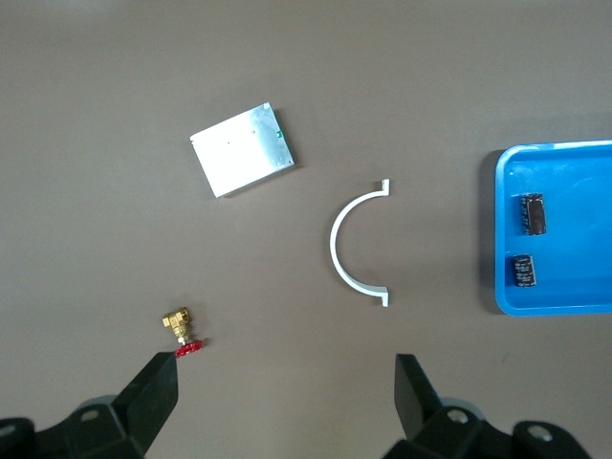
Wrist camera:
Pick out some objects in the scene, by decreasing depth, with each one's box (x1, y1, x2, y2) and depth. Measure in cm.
brass valve: [163, 308, 192, 345], 60.3 cm
blue tray: [495, 141, 612, 316], 59.2 cm
white curved handle: [330, 179, 390, 307], 58.7 cm
black rectangular component: [512, 254, 536, 287], 57.0 cm
black rectangular component: [520, 193, 546, 235], 55.7 cm
silver metal box: [190, 102, 294, 197], 55.0 cm

